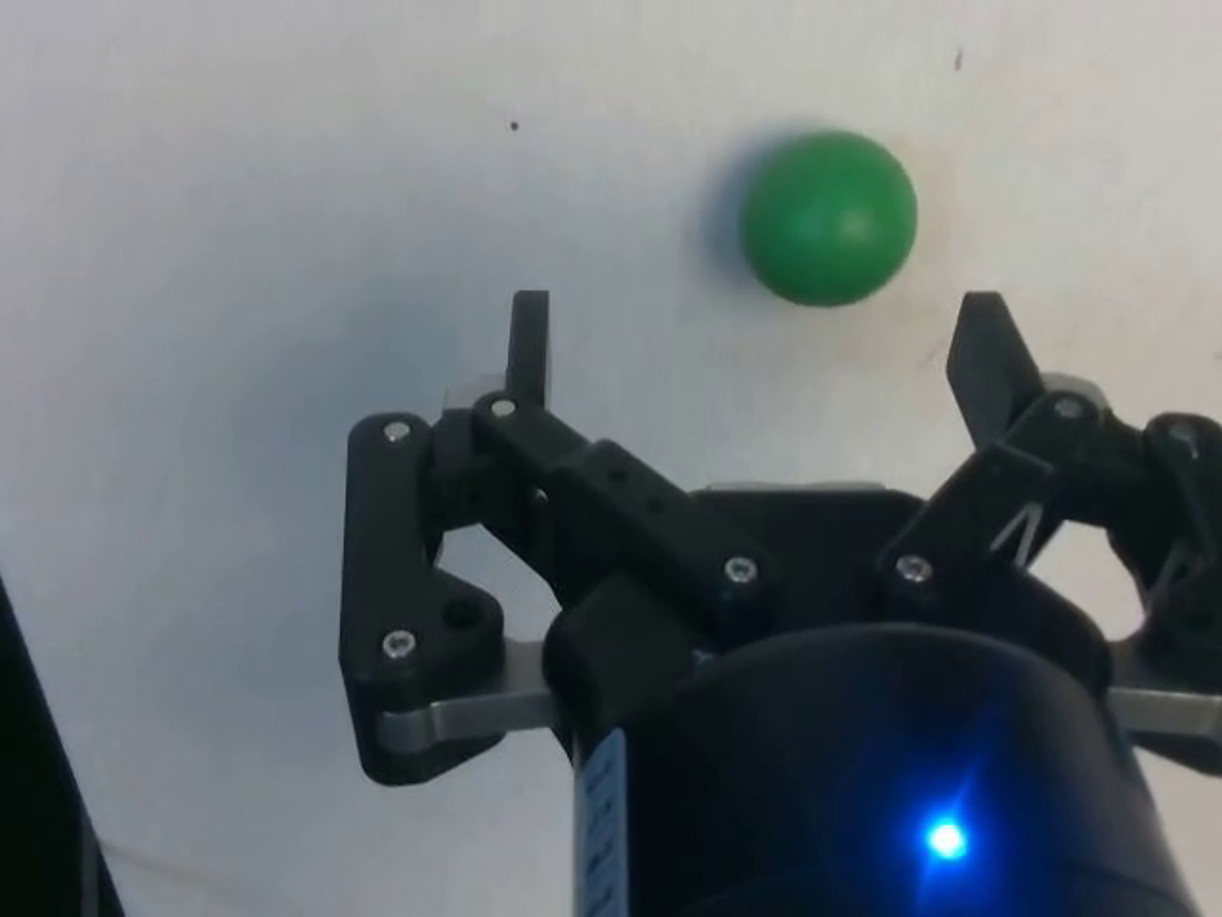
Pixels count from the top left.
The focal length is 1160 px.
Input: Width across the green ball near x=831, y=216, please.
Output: Around 1.7 in across.
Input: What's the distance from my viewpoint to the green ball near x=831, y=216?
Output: About 10.9 in from the camera.
